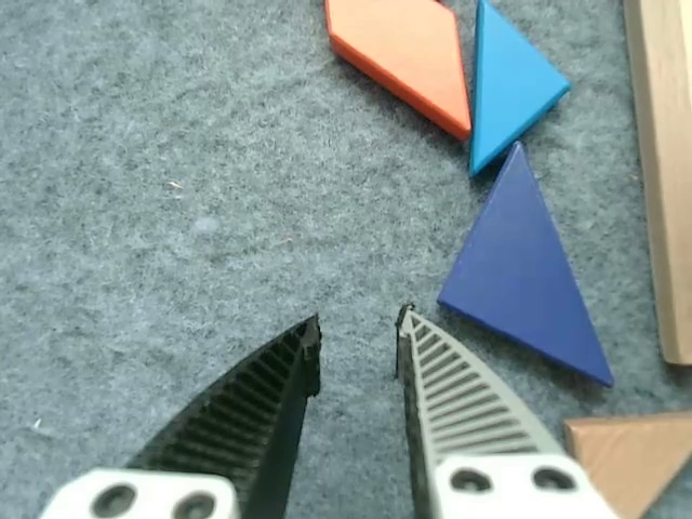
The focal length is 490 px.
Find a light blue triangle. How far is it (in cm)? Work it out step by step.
Location: (510, 88)
Edge pixels: (473, 88), (566, 92)
Size in pixels = sqrt((566 - 473)^2 + (92 - 88)^2) = 93 px
True size ≈ 2.4 cm
Depth = focal length * true size / size in pixels = 490 * 2.4 / 93 = 12.6 cm
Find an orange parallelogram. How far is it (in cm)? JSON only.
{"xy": [406, 55], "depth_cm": 13.3}
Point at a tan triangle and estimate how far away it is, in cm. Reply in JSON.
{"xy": [619, 460], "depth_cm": 11.7}
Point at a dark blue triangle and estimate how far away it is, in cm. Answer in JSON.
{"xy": [519, 271], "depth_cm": 12.4}
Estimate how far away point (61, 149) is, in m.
0.155
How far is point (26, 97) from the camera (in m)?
0.159
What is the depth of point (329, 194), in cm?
14.3
